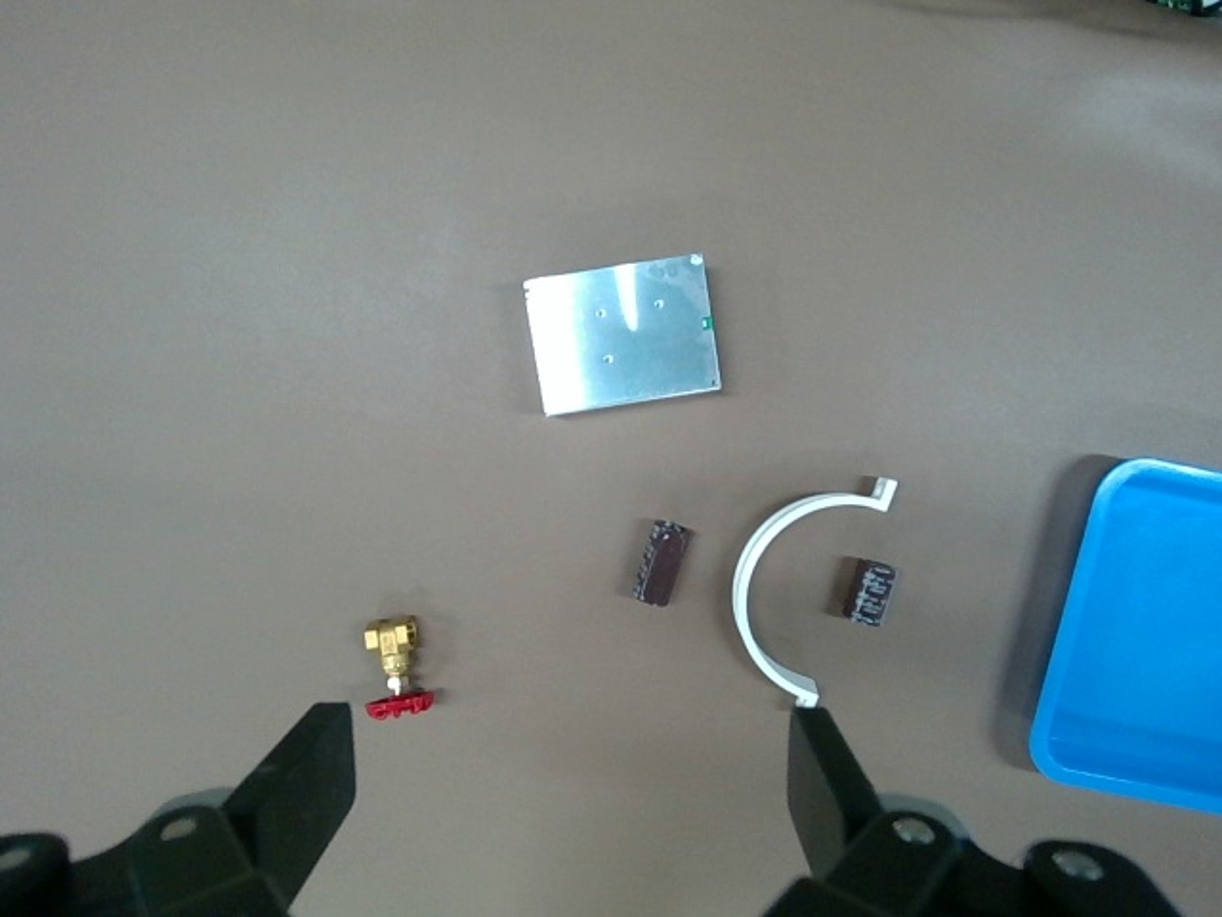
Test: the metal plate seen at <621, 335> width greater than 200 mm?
No
